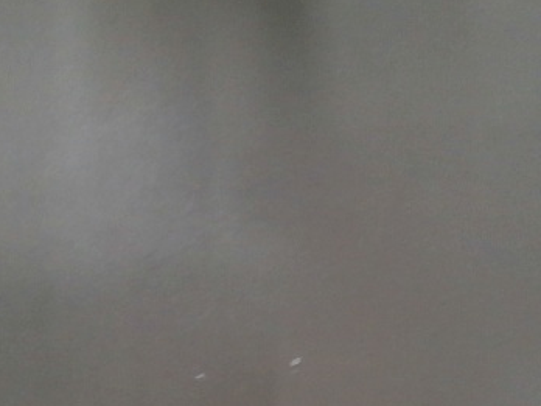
In three-dimensional space, how far apart are the spot at <408, 42> and the spot at <97, 237>? Use a full sentence.
Answer:
The segment joining the spot at <408, 42> and the spot at <97, 237> has a length of 22.4 centimetres.
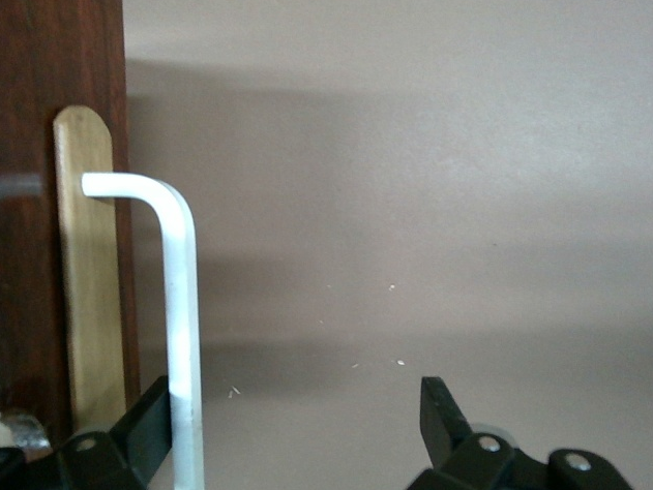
In three-dimensional space, how far apart are the spot at <26, 55> and the spot at <444, 280>? Use a full sentence.
Answer:
The segment joining the spot at <26, 55> and the spot at <444, 280> has a length of 24.8 centimetres.
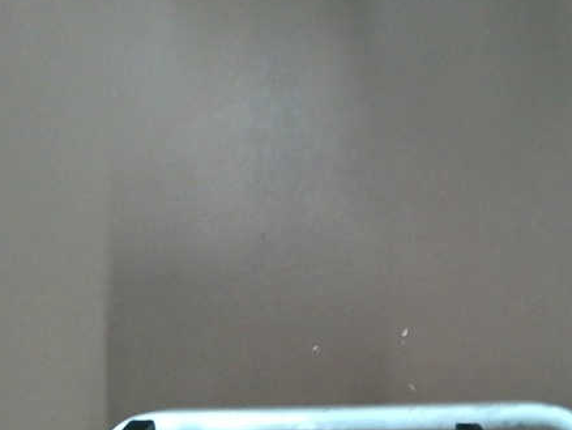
In three-dimensional space, how far apart are the spot at <255, 13> and the spot at <384, 379>? Use a full sentence.
Answer:
The segment joining the spot at <255, 13> and the spot at <384, 379> has a length of 24.8 centimetres.
